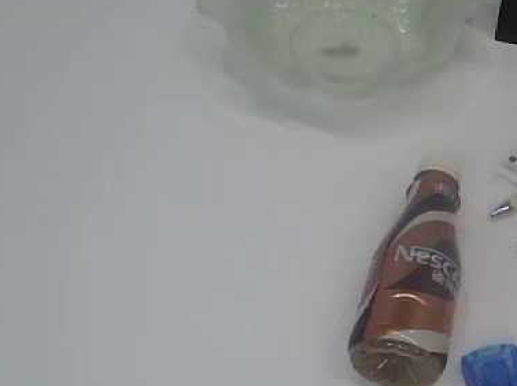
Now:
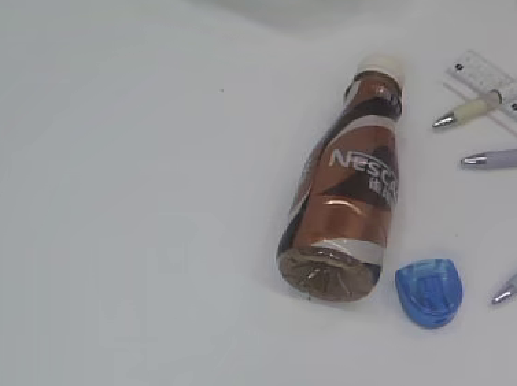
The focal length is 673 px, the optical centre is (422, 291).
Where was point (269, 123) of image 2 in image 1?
[337, 223]
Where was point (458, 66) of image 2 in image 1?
[512, 158]
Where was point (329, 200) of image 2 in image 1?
[396, 294]
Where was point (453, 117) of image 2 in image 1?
[509, 205]
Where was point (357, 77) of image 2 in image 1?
[417, 176]
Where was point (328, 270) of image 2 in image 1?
[396, 360]
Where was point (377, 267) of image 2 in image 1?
[444, 355]
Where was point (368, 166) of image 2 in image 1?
[431, 259]
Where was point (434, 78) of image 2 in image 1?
[489, 171]
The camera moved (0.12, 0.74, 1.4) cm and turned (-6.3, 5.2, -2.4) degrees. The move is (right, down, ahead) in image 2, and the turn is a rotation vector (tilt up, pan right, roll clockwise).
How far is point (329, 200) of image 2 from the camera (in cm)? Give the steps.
Same point in image 1: (396, 294)
Lens distortion: small
With the camera's turn undone = (396, 294) rotated by (6.3, -5.2, 2.4) degrees = (336, 217)
Parallax in y = 217 - 200 = 17 px
Pixels from centre = 217 - 291 = -74 px
Depth = (focal length * move down - pixels from centre * move ahead) / parallax = (673 * 0.74 - (-74) * 1.4) / 17 = (498.02 - (-103.6)) / 17 = 601.62 / 17 = 35.4 cm
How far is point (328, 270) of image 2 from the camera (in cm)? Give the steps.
Same point in image 1: (396, 360)
Lens distortion: small
With the camera's turn undone = (396, 360) rotated by (6.3, -5.2, 2.4) degrees = (333, 284)
Parallax in y = 284 - 270 = 14 px
Pixels from centre = 284 - 291 = -7 px
Depth = (focal length * move down - pixels from centre * move ahead) / parallax = (673 * 0.74 - (-7) * 1.4) / 14 = (498.02 - (-9.8)) / 14 = 507.82 / 14 = 36.3 cm
